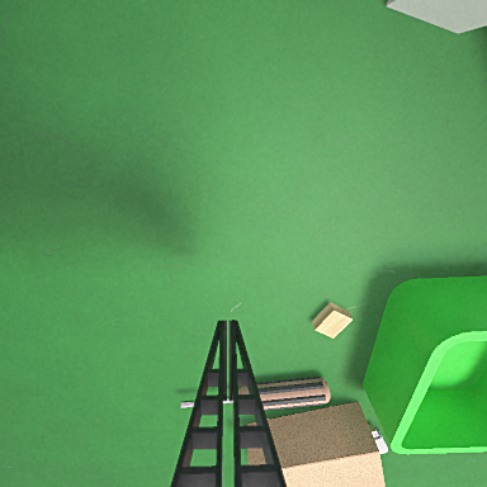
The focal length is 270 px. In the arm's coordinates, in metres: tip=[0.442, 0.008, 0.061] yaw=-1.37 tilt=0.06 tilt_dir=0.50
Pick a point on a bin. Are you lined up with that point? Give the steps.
Bin: at (471, 374)
Where the gripper would land: (228, 269)
Error right in the image ≈ 0.223 m
Error up in the image ≈ -0.112 m
Image right, in the arm's axes = (cos(yaw), sin(yaw)) = (cos(-1.37), sin(-1.37)) = (0.199, -0.980)
Image up, in the arm's axes = (-sin(yaw), cos(yaw)) = (0.980, 0.199)
Move = error right × image right + error up × image up = 0.223 × (0.199, -0.980) + (-0.112) × (0.980, 0.199) = (-0.065, -0.241) m
New position = tip + move = (0.442, 0.008) + (-0.065, -0.241) = (0.377, -0.233) m
Length of the move = √((-0.065)² + (-0.241)²) = 0.250 m
Lined up (within 0.02 m)? 0.250 ≥ 0.02, so no
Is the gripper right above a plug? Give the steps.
Plug: at (378, 439)
Where the gripper would land: (228, 269)
Error right in the image ≈ 0.158 m
Error up in the image ≈ -0.204 m
Image right, in the arm's axes = (cos(yaw), sin(yaw)) = (cos(-1.37), sin(-1.37)) = (0.199, -0.980)
Image up, in the arm's axes = (-sin(yaw), cos(yaw)) = (0.980, 0.199)
Move = error right × image right + error up × image up = 0.158 × (0.199, -0.980) + (-0.204) × (0.980, 0.199) = (-0.168, -0.195) m
New position = tip + move = (0.442, 0.008) + (-0.168, -0.195) = (0.274, -0.187) m
Length of the move = √((-0.168)² + (-0.195)²) = 0.257 m
Lined up (within 0.02 m)? 0.257 ≥ 0.02, so no
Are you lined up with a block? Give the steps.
Block: at (331, 320)
Where the gripper would land: (228, 269)
Error right in the image ≈ 0.079 m
Error up in the image ≈ -0.039 m
Image right, in the arm's axes = (cos(yaw), sin(yaw)) = (cos(-1.37), sin(-1.37)) = (0.199, -0.980)
Image up, in the arm's axes = (-sin(yaw), cos(yaw)) = (0.980, 0.199)
Move = error right × image right + error up × image up = 0.079 × (0.199, -0.980) + (-0.039) × (0.980, 0.199) = (-0.022, -0.085) m
New position = tip + move = (0.442, 0.008) + (-0.022, -0.085) = (0.420, -0.077) m
Length of the move = √((-0.022)² + (-0.085)²) = 0.088 m
Lined up (within 0.02 m)? 0.088 ≥ 0.02, so no
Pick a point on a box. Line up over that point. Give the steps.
Box: at (325, 448)
Where the gripper would land: (228, 269)
Error right in the image ≈ 0.089 m
Error up in the image ≈ -0.170 m
Image right, in the arm's axes = (cos(yaw), sin(yaw)) = (cos(-1.37), sin(-1.37)) = (0.199, -0.980)
Image up, in the arm's axes = (-sin(yaw), cos(yaw)) = (0.980, 0.199)
Move = error right × image right + error up × image up = 0.089 × (0.199, -0.980) + (-0.170) × (0.980, 0.199) = (-0.149, -0.121) m
New position = tip + move = (0.442, 0.008) + (-0.149, -0.121) = (0.293, -0.113) m
Length of the move = √((-0.149)² + (-0.121)²) = 0.192 m
Lined up to begin with (within 0.02 m)? 0.192 ≥ 0.02, so no
